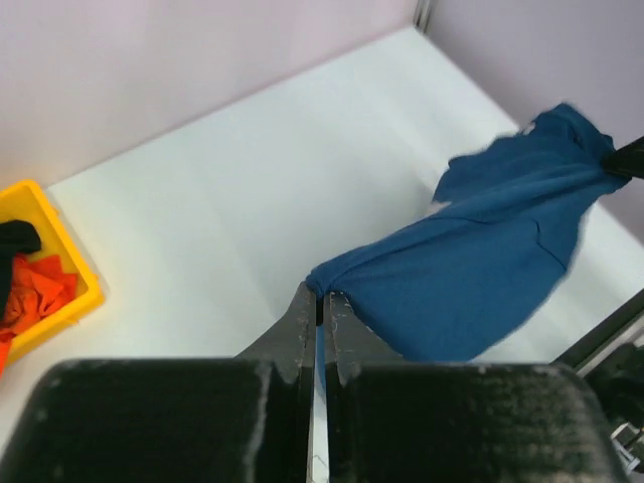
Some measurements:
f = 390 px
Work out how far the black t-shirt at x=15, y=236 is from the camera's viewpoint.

The black t-shirt at x=15, y=236 sits about 58.5cm away.

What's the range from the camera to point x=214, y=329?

About 58.8cm.

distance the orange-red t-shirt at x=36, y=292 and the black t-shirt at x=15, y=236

My estimate is 11.3cm.

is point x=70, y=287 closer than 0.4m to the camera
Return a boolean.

False

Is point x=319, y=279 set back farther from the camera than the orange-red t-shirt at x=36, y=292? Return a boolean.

False

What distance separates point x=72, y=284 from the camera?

57.5cm.

